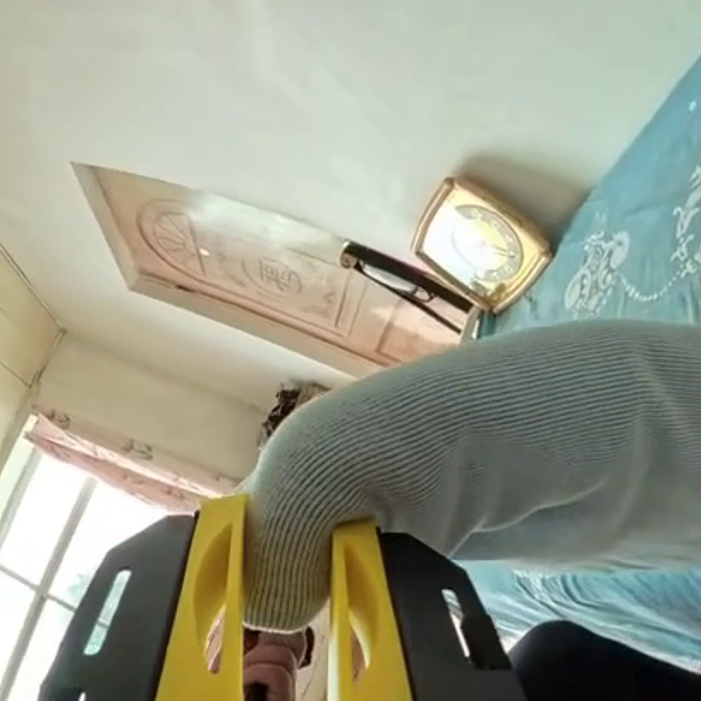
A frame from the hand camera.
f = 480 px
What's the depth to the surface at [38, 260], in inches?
The surface at [38, 260] sits about 121.3 in away.
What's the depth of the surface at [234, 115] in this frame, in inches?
It's 64.2 in away.
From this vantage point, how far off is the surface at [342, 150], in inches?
It's 64.5 in away.
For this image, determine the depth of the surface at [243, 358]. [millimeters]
I'd say 3384 mm.
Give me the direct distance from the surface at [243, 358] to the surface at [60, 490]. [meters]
Just about 2.220 m.
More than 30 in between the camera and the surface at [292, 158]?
yes
